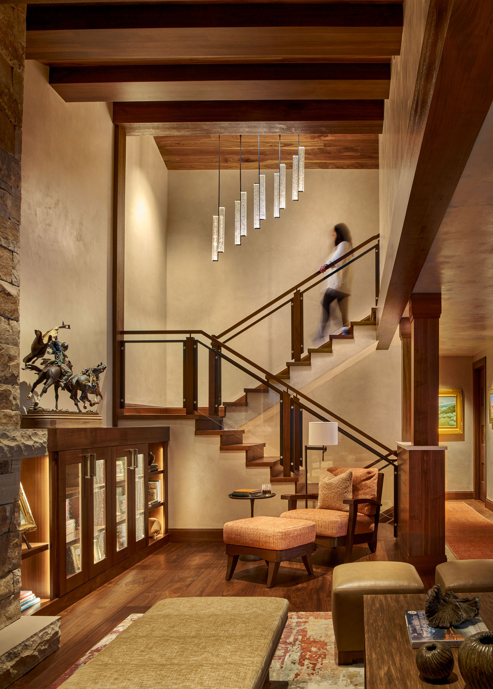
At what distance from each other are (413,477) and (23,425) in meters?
3.46

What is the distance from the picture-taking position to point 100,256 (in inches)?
240

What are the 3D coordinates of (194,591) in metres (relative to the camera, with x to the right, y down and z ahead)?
(-0.43, 2.02, 4.64)

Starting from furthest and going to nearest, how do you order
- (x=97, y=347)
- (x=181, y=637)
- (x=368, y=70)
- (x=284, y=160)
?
(x=284, y=160), (x=97, y=347), (x=368, y=70), (x=181, y=637)

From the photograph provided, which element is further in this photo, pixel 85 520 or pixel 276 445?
pixel 276 445

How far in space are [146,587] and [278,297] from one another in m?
5.24

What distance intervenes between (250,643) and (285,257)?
7753 mm

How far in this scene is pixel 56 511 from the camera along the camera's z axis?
13.2 feet

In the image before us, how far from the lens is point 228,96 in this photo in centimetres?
539

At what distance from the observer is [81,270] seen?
5.56m

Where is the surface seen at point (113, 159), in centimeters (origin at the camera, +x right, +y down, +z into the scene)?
(-153, -213, 655)

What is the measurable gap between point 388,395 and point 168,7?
5858mm

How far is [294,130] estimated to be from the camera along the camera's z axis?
6.27m

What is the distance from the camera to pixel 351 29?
4156 mm

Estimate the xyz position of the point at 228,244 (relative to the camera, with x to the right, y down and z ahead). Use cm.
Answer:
(-30, -171, 963)

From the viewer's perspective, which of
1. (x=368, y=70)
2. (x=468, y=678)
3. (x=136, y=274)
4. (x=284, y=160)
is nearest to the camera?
(x=468, y=678)

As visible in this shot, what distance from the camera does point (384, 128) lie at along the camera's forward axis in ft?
17.6

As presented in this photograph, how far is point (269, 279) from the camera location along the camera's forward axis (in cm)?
953

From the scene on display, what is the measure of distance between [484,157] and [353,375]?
595cm

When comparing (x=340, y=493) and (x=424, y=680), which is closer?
(x=424, y=680)

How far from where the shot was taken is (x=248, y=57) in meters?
4.63

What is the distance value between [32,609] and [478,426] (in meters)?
8.62

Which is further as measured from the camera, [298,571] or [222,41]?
[298,571]
